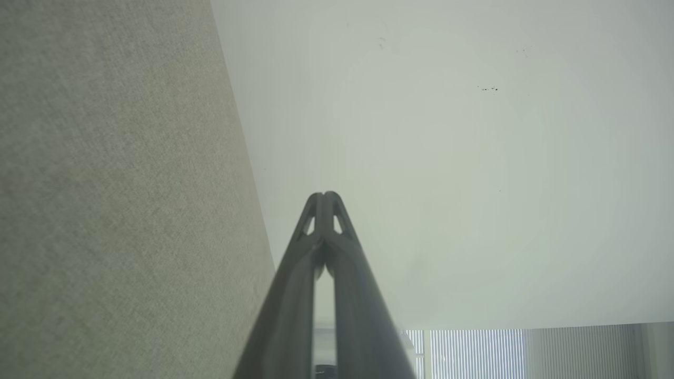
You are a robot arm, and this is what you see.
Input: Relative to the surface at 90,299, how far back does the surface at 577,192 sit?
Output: 465mm
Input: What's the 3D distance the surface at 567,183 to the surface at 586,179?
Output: 44mm
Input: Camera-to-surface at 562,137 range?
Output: 539mm
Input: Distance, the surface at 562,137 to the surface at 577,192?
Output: 168mm
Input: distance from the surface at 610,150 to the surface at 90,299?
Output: 866mm
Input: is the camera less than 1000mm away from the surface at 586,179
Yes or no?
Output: yes
